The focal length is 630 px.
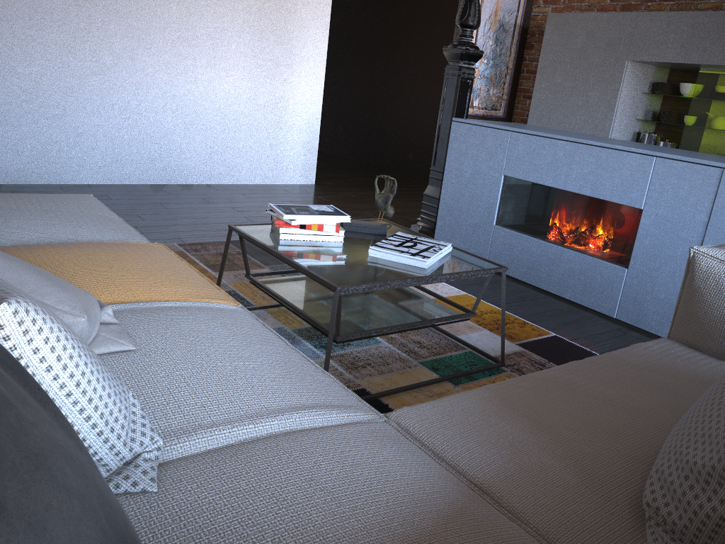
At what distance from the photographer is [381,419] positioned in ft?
4.12

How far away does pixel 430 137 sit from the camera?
269 inches

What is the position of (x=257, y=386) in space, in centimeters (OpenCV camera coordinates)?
(-21, 22, 123)

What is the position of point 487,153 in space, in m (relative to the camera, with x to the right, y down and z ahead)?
(0.74, -0.73, 3.72)

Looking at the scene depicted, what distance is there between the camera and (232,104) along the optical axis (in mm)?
5277

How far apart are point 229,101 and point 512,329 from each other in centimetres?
345

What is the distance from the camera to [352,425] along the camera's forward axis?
1188 millimetres

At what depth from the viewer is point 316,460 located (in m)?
1.02

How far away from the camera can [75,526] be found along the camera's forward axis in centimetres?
54

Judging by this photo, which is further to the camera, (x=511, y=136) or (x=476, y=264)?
(x=511, y=136)

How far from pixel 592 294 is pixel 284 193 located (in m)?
2.96

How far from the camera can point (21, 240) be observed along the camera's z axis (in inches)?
82.2

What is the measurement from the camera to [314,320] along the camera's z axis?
2091mm

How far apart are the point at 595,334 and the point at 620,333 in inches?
5.7

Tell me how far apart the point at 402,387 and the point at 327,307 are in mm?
409

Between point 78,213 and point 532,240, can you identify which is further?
point 532,240

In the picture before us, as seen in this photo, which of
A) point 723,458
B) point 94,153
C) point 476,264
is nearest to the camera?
point 723,458

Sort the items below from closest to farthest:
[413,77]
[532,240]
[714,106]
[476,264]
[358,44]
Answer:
[476,264] < [532,240] < [714,106] < [413,77] < [358,44]

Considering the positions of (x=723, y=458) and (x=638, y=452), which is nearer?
(x=723, y=458)

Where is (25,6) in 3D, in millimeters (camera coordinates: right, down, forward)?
(-2268, -1810, 4220)

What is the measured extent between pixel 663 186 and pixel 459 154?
52.4 inches

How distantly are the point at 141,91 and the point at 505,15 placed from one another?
396 centimetres

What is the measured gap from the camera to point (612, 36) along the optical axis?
215 inches
